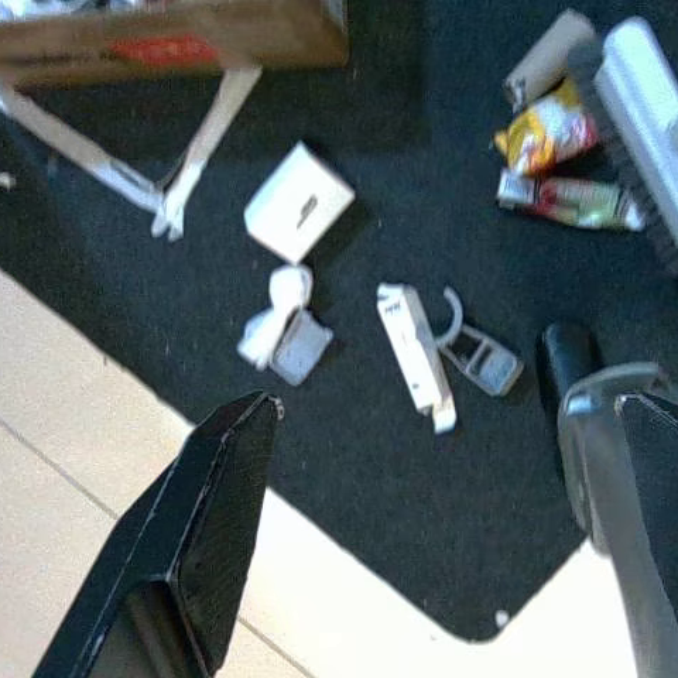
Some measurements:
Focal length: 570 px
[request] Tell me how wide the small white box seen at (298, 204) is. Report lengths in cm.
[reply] Probably around 10.4 cm.
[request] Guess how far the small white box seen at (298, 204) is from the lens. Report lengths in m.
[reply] The camera is 0.592 m from the small white box seen at (298, 204).
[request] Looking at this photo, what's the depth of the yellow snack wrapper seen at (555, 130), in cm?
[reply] It's roughly 55.9 cm from the lens.
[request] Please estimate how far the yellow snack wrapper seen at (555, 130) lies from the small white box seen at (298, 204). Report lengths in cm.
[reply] Estimated: 26.8 cm.
